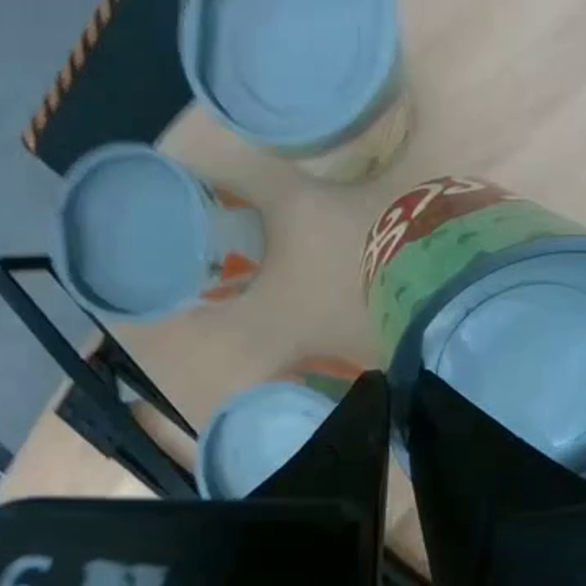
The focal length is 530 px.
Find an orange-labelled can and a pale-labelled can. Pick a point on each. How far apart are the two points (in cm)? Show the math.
Orange-labelled can: pixel (137, 228), depth ≈ 20.3 cm
Pale-labelled can: pixel (292, 74), depth ≈ 15.9 cm
Gap in the image plane ≈ 7.6 cm
Depth gap = 20.3 - 15.9 = 4.4 cm
Straight-line distance = √(gap in the image plane² + depth gap²) = √(7.6² + 4.4²) = 8.8 cm
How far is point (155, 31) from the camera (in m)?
1.261
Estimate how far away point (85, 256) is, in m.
0.203
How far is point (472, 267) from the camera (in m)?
0.098
